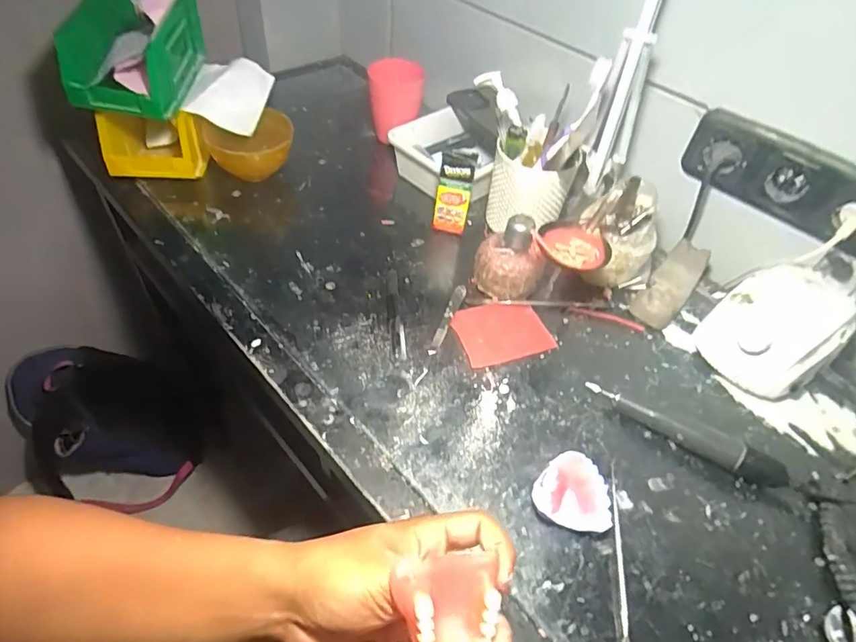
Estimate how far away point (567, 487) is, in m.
0.41
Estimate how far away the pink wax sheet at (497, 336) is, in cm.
55.0
